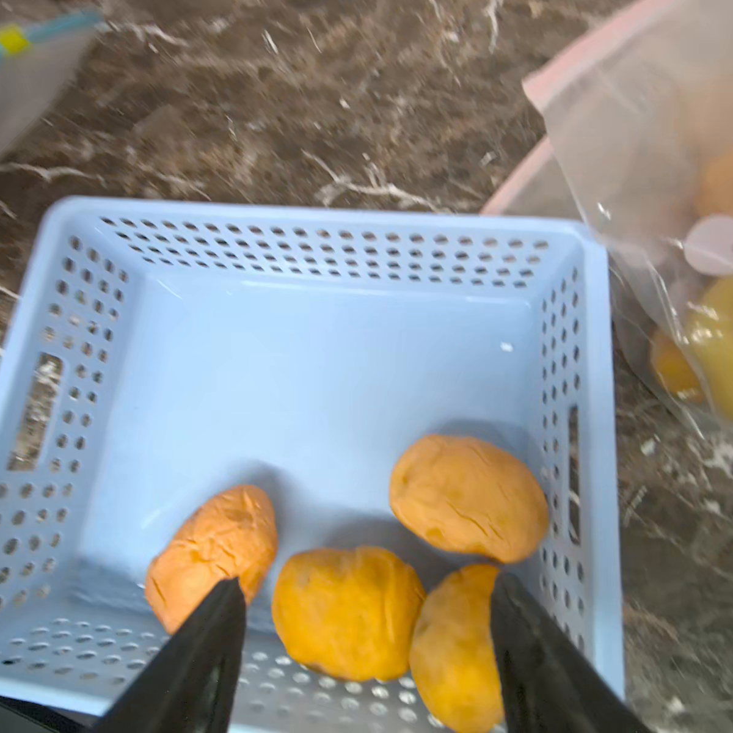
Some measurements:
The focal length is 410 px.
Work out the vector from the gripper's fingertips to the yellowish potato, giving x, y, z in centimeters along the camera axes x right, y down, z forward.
(17.3, -3.8, 10.5)
